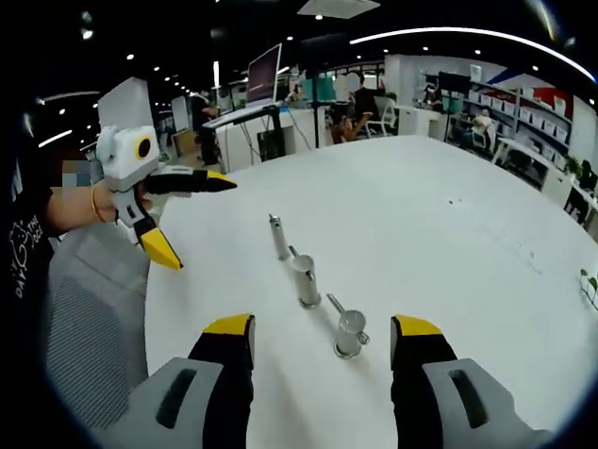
**How much further away from here is pixel x=316, y=132 than pixel x=193, y=261 (centimetres)?**
approx. 150.4 cm

**How much further away from here is pixel x=463, y=113 than pixel x=212, y=229 (centimetres)?**
approx. 257.4 cm

**How much further away from here is pixel x=405, y=129 than pixel x=357, y=253 (centimetres)?**
approx. 251.0 cm

